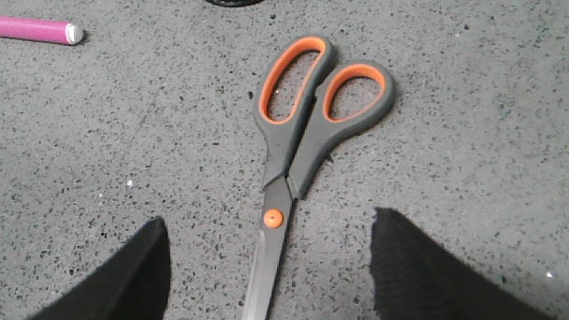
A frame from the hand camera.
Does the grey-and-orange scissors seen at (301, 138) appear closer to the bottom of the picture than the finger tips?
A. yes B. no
B. no

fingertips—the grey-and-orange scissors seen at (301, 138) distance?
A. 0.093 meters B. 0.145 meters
B. 0.145 meters

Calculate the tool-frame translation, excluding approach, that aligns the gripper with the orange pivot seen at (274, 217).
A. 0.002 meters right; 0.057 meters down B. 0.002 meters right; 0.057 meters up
A. 0.002 meters right; 0.057 meters down

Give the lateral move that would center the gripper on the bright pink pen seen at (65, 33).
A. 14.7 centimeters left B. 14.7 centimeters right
A. 14.7 centimeters left

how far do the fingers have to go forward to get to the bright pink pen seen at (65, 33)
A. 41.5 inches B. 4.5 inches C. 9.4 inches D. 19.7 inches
C. 9.4 inches

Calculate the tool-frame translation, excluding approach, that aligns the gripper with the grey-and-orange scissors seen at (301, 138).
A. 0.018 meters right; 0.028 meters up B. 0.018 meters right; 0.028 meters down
B. 0.018 meters right; 0.028 meters down

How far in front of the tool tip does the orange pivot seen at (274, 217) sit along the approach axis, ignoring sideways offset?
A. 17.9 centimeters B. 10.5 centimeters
B. 10.5 centimeters

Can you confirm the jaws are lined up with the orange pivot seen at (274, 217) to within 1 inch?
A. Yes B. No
B. No

